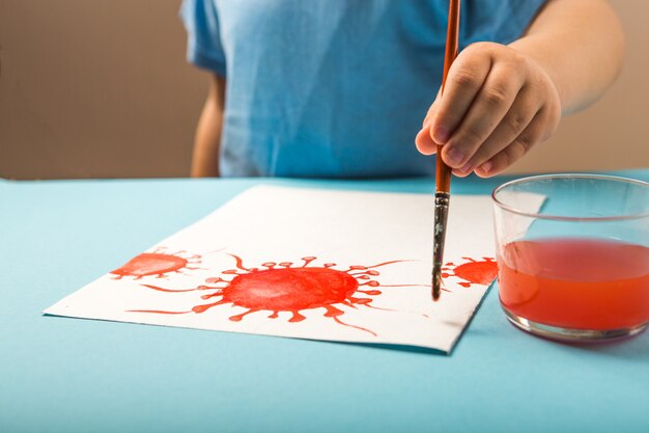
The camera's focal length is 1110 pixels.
Seen from the camera, the glass cup lies at a depth of 504 mm.
Seen from the camera, the white paper lies at a depth of 589 mm.
Seen from the camera, the spot at (x=279, y=337) lies at a depth of 518 mm.
Seen from the camera, the spot at (x=575, y=313) lies at a depth of 494 mm.
Seen from the camera, the spot at (x=472, y=267) lies at a depth of 599 mm.
Seen from the camera, the spot at (x=160, y=303) lies at a depth of 560 mm.
The distance separating the spot at (x=472, y=267) and the glass cup near (x=574, y=255) is roughly 102 mm.
The Euclidean distance from the spot at (x=160, y=303) to the white paper near (x=314, y=277) measures 84 mm.
